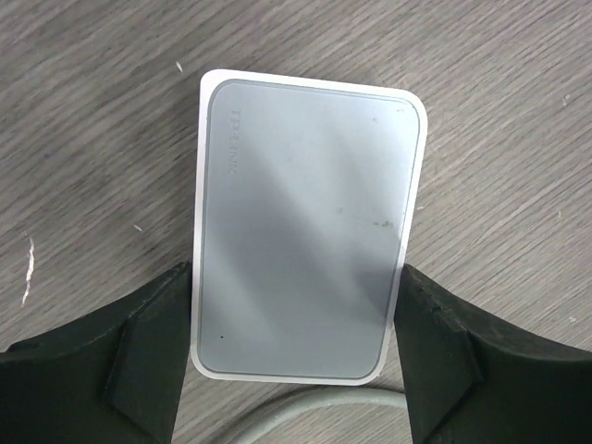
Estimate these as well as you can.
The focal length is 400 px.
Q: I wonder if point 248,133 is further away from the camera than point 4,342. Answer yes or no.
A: No.
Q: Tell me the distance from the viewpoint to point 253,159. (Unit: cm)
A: 12.2
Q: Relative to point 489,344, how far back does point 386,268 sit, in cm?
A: 6.1
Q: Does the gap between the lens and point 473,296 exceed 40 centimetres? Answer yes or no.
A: No.
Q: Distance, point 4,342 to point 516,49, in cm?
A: 22.1
